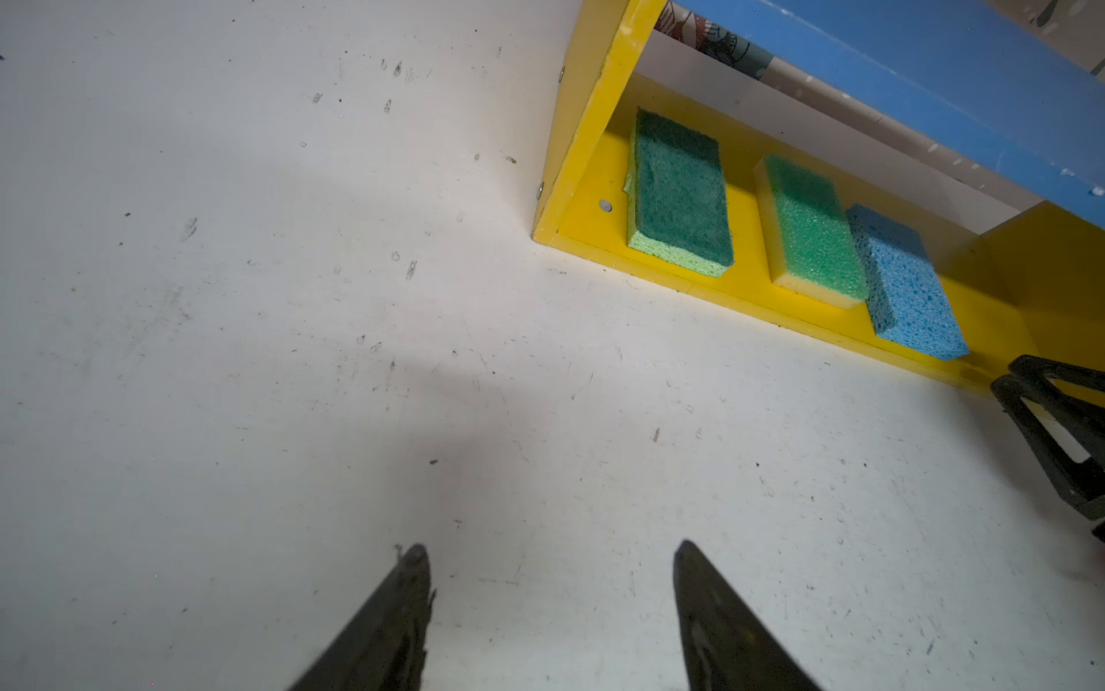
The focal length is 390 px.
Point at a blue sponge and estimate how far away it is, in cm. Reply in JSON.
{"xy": [907, 300], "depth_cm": 30.3}
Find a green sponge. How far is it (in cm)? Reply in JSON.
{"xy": [673, 181], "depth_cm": 26.3}
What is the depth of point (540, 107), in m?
0.30
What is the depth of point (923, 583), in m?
0.23
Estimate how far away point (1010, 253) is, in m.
0.41
